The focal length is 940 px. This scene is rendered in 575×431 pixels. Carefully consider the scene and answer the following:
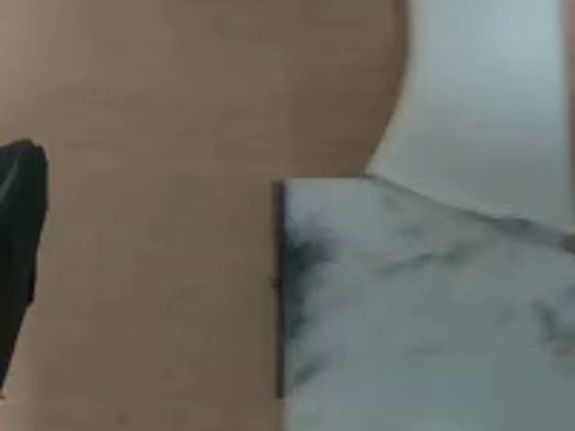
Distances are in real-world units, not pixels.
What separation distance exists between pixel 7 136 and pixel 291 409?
75mm

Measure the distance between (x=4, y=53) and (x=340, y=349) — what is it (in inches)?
3.44

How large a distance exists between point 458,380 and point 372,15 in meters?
0.070

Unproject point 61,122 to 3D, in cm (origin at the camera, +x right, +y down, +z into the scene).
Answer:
(-4.1, -1.7, 17.2)

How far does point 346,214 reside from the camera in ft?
0.466

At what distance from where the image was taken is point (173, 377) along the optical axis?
159mm

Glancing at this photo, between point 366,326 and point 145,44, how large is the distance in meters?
0.071

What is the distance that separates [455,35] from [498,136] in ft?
0.058

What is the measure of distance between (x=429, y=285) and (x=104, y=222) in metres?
0.061

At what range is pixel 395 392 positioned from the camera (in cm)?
13.6

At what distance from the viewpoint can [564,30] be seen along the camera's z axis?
0.500ft

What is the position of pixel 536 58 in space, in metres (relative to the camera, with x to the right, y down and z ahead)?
(0.040, -0.025, 0.147)

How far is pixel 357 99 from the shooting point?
0.544 feet

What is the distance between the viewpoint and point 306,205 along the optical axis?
5.64 inches

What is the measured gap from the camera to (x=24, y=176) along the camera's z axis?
0.407 feet

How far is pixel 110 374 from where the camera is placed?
16.0cm

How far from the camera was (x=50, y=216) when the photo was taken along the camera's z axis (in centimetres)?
16.8

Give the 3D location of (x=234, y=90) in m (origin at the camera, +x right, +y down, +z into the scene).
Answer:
(-0.009, -0.023, 0.169)
